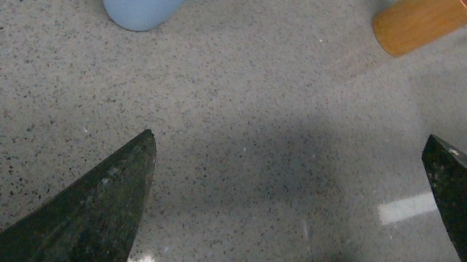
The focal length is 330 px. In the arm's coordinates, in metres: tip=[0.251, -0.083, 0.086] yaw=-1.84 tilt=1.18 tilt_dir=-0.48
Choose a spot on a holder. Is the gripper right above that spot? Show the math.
Holder: at (427, 11)
Going straight down, the gripper lands at: (148, 237)
Gap right in the picture ≈ 0.282 m
Gap up in the picture ≈ 0.286 m
Picture right, in the arm's axes = (cos(yaw), sin(yaw)) = (cos(-1.84), sin(-1.84)) = (-0.266, -0.964)
Picture up, in the arm's axes = (-sin(yaw), cos(yaw)) = (0.964, -0.266)
Move = gap right * picture right + gap up * picture up = 0.282 * (-0.266, -0.964) + 0.286 * (0.964, -0.266) = (0.201, -0.348) m
Target = tip + move = (0.251, -0.083) + (0.201, -0.348) = (0.452, -0.431) m
Distance to move = sqrt(0.201^2 + (-0.348)^2) = 0.402 m
Lined up (within 0.02 m)? 0.402 >= 0.02, so no
